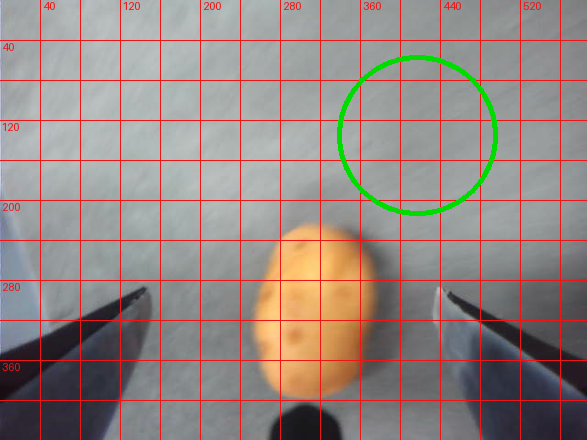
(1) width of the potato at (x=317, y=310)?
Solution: 61 millimeters
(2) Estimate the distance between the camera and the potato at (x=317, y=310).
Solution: 201 millimeters
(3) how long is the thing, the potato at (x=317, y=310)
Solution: 91 millimeters
